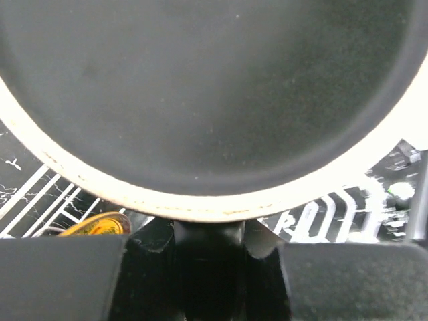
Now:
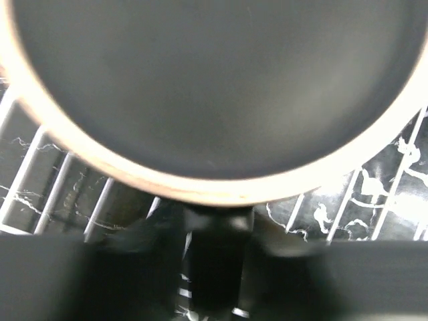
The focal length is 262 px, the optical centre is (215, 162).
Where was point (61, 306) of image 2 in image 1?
on the gripper
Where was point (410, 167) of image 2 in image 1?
[289, 228]
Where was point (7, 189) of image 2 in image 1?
[61, 192]
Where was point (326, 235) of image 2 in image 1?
hidden
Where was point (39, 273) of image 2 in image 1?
on the gripper
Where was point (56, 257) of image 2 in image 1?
on the gripper
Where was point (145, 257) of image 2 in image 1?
on the gripper
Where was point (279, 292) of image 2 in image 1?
on the gripper
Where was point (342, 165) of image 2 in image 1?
moved
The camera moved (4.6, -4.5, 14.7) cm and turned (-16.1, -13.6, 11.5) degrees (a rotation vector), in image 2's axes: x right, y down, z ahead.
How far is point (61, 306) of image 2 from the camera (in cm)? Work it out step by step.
In image 1: it moves with the camera, so can't triangulate
Depth ≈ 3.5 cm
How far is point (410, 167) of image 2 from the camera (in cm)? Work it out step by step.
In image 1: (289, 228)
Lens distortion: small
Without the rotation = (289, 228) rotated by (16.1, 13.6, -11.5) degrees = (365, 132)
Parallax in x = 365 - 410 = -45 px
Pixels from centre = 365 - 215 = 150 px
Depth = (focal length · move right - pixels from centre · move ahead) / parallax = (262 · 4.6 - 150 · 14.7) / (-45) = (1205.2 - 2205) / (-45) = -999.8 / (-45) = 22.2 cm
